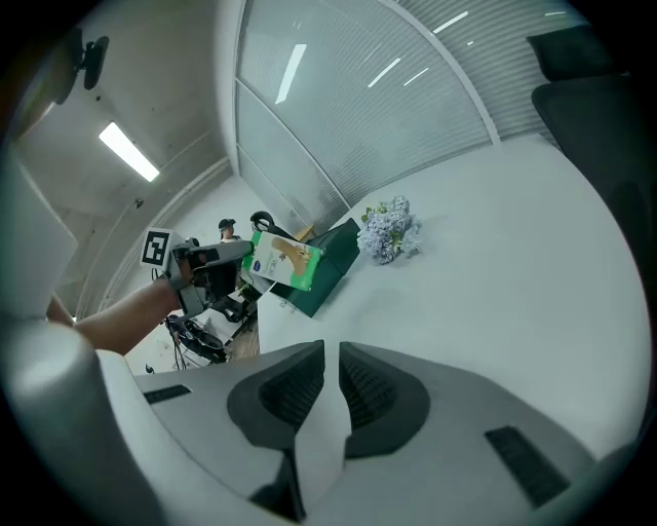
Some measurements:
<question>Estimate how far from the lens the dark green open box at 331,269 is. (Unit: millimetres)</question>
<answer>363 millimetres, roughly.</answer>
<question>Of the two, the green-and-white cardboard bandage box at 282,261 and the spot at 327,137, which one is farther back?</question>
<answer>The spot at 327,137, by depth.</answer>
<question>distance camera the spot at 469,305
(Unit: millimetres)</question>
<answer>Somewhere near 135 millimetres.</answer>
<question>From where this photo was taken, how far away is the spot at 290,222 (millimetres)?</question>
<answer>About 3007 millimetres from the camera.</answer>
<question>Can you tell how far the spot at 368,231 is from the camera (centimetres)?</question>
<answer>Its depth is about 28.1 centimetres.</answer>
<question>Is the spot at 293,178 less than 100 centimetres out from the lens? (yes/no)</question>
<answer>No</answer>
